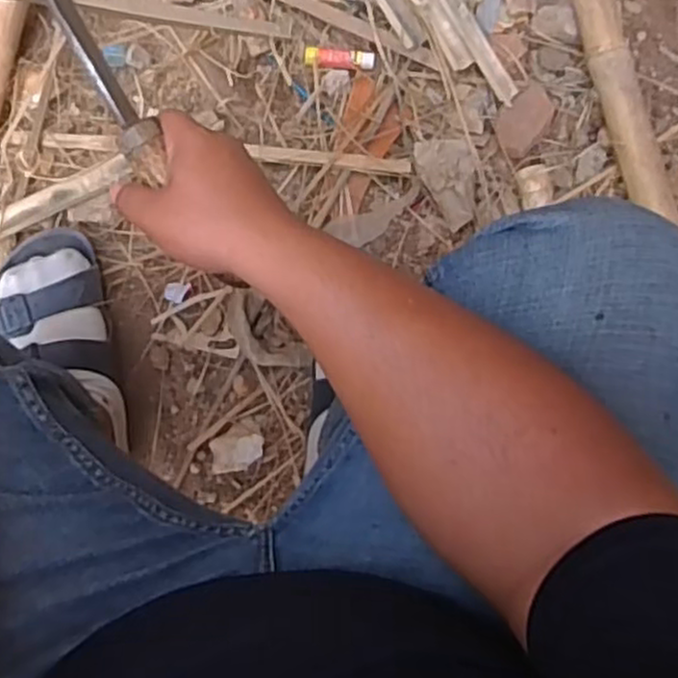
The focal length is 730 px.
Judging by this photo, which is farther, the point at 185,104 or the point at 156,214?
the point at 185,104

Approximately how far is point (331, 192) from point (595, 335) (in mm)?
433

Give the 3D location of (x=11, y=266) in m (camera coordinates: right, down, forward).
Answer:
(-0.322, -0.074, 0.703)

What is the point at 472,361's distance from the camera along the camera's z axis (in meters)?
0.36

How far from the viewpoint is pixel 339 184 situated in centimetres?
77.7

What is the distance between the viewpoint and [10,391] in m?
0.38

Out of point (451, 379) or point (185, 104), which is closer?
point (451, 379)

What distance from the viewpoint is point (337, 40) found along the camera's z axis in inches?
30.58

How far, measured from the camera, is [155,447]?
30.00 inches

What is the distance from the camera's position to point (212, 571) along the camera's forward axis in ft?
1.45

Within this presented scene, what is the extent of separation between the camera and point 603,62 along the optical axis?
745 mm

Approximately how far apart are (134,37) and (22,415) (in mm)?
499

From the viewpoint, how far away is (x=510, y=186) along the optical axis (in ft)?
2.58

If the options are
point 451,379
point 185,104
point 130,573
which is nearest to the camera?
point 451,379

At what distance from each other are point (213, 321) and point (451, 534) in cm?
45.3

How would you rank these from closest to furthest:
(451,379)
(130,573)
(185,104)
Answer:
(451,379)
(130,573)
(185,104)

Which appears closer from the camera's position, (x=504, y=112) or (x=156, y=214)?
(x=156, y=214)

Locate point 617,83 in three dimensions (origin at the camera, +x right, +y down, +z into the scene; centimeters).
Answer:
(28.3, -26.4, 74.0)

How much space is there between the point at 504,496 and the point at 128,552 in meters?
0.21

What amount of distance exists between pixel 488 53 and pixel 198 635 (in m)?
0.65

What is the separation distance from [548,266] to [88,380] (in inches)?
17.29

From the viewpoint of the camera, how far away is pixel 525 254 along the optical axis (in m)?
0.42

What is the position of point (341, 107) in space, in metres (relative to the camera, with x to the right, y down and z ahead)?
(0.002, -0.251, 0.766)
